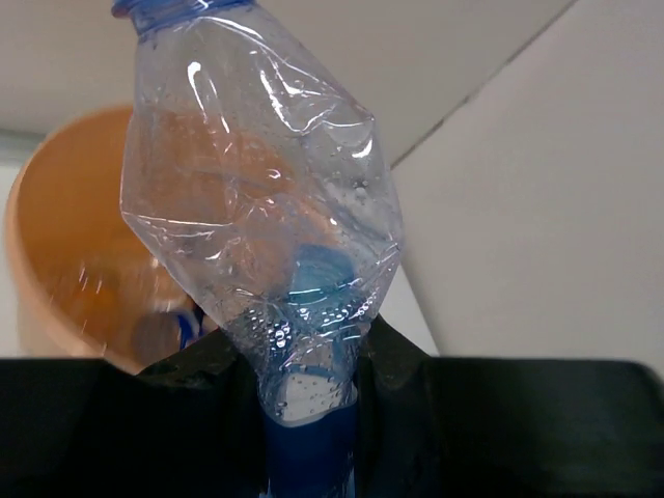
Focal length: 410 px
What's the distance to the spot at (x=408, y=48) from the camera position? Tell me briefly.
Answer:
Roughly 0.580 m from the viewpoint.
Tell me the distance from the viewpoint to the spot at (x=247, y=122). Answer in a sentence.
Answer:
I'd estimate 0.194 m.
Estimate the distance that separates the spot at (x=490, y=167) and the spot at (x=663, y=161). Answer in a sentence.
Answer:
The distance is about 0.240 m.
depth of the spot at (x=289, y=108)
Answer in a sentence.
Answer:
It's roughly 0.203 m from the lens.
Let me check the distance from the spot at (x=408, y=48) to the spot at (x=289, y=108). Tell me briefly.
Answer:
Estimated: 0.457 m.
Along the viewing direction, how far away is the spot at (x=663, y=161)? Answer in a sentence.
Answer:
That's 0.522 m.
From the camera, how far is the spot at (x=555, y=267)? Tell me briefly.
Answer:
Roughly 0.624 m.
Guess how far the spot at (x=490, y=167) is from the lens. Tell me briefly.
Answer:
Depth: 0.702 m.
